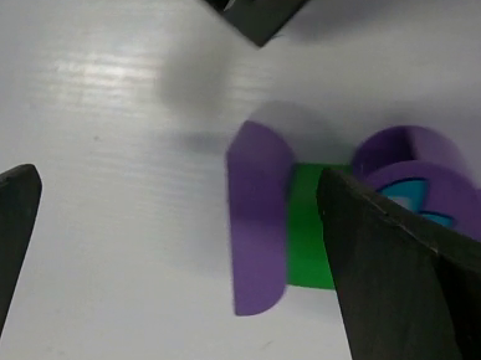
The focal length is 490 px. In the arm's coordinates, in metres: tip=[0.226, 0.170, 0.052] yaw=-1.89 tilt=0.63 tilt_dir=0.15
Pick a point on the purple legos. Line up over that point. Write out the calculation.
Purple legos: pixel (260, 232)
Spot straight below the gripper: (215, 133)
Offset right in the image ≈ 0.024 m
Offset up in the image ≈ -0.023 m
Image right, in the arm's axes = (cos(yaw), sin(yaw)) = (cos(-1.89), sin(-1.89)) = (-0.314, -0.949)
Image up, in the arm's axes = (-sin(yaw), cos(yaw)) = (0.949, -0.314)
Move = offset right × image right + offset up × image up = 0.024 × (-0.314, -0.949) + (-0.023) × (0.949, -0.314) = (-0.029, -0.016) m
Target = tip + move = (0.226, 0.170) + (-0.029, -0.016) = (0.197, 0.154) m
Length of the move = √((-0.029)² + (-0.016)²) = 0.033 m
Lined up to begin with (within 0.02 m)? 0.033 ≥ 0.02, so no
